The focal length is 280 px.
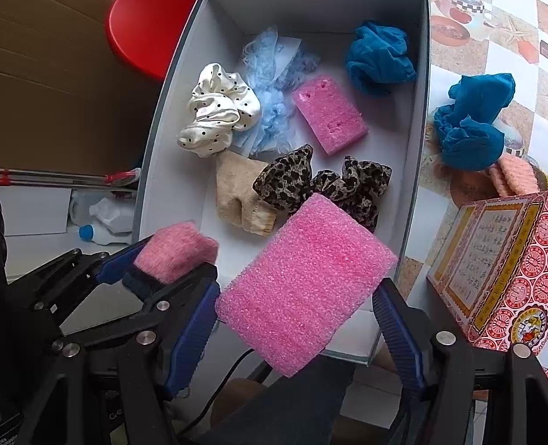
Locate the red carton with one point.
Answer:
(532,285)

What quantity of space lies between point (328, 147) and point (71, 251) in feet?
0.732

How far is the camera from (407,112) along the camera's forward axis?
0.221 meters

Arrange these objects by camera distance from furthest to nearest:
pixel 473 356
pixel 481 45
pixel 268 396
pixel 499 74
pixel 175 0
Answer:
pixel 175 0, pixel 268 396, pixel 481 45, pixel 499 74, pixel 473 356

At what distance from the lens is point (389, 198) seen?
230 mm

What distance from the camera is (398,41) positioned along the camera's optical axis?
0.161 meters

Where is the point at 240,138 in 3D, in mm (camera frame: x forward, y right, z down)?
(245, -32, -76)

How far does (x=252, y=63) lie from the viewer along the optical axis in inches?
9.31

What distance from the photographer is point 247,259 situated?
283 millimetres

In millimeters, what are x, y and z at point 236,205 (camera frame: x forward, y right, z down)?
(235, -32, -14)

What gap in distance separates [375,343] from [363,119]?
7.60 inches

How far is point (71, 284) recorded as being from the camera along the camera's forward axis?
0.135 metres

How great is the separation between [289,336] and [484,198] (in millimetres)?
218

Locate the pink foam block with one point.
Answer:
(307, 280)

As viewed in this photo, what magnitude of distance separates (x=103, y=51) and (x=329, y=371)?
96.6 cm

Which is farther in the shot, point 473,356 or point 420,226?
point 420,226

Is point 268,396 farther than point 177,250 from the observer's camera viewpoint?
Yes

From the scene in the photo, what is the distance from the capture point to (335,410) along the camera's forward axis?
13.51 inches

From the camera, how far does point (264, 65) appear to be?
0.229 meters
